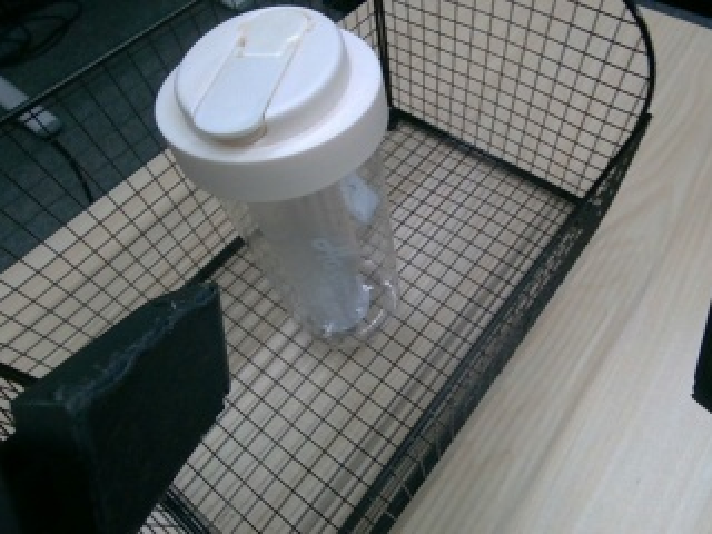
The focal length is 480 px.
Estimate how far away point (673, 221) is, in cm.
35.8
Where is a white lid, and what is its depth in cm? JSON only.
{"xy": [272, 114], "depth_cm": 15.3}
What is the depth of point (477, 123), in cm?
42.1
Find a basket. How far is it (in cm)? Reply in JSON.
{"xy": [354, 403], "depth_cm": 29.8}
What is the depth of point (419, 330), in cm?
32.1
